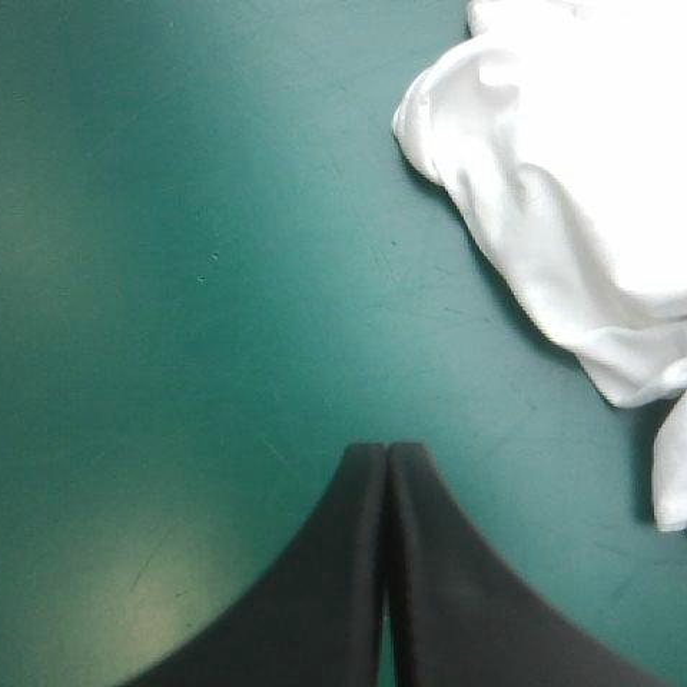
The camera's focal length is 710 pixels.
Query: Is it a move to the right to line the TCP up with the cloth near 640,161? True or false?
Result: True.
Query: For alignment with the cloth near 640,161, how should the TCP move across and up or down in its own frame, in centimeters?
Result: right by 11.5 and up by 2.1
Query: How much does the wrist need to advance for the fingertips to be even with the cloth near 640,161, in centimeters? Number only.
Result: 21.9
